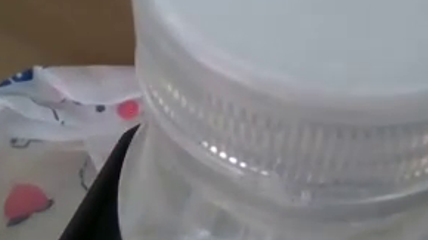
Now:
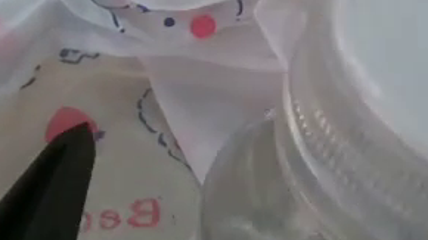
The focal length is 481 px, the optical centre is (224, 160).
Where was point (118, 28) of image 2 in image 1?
[59, 121]
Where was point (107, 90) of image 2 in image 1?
[53, 165]
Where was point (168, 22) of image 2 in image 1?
[99, 109]
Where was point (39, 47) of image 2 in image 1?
out of view
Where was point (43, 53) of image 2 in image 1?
out of view
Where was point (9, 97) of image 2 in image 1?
out of view
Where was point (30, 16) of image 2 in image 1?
out of view
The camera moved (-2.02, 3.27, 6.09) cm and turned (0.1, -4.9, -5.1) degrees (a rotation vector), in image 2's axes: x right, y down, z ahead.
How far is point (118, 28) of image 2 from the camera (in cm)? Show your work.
Same point in image 1: (59, 121)
Lens distortion: small
Corrected for the turn = (59, 121) rotated by (-0.1, 4.9, 5.1) degrees = (108, 110)
Shift in y = 110 - 28 = 82 px
Pixels from centre = 110 - 160 = -50 px
Depth = (focal length × move down - pixels from centre × move ahead) / shift = (481 × 3.27 - (-50) × 6.09) / 82 = (1572.87 - (-304.5)) / 82 = 1877.37 / 82 = 22.9 cm
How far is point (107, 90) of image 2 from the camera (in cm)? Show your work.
Same point in image 1: (53, 165)
Lens distortion: small
Corrected for the turn = (53, 165) rotated by (-0.1, 4.9, 5.1) degrees = (98, 153)
Shift in y = 153 - 90 = 63 px
Pixels from centre = 153 - 160 = -7 px
Depth = (focal length × move down - pixels from centre × move ahead) / shift = (481 × 3.27 - (-7) × 6.09) / 63 = (1572.87 - (-42.63)) / 63 = 1615.5 / 63 = 25.6 cm
